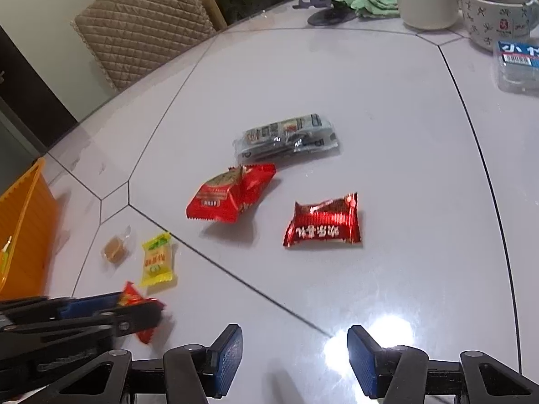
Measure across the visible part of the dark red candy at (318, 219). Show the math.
True span ≈ 4.9 cm
Edges: (289, 221), (358, 218)
Span in pixels = sqrt((358 - 289)^2 + (221 - 218)^2) = 69 px
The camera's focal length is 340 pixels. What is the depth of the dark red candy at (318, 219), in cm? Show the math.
Depth = focal length * true span / span in pixels = 340 * 4.9 / 69 = 24.1 cm
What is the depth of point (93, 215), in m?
0.360
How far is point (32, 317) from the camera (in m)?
0.180
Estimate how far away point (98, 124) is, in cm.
52.1
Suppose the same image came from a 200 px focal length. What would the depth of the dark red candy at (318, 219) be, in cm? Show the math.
Depth = focal length * true span / span in pixels = 200 * 4.9 / 69 = 14.2 cm
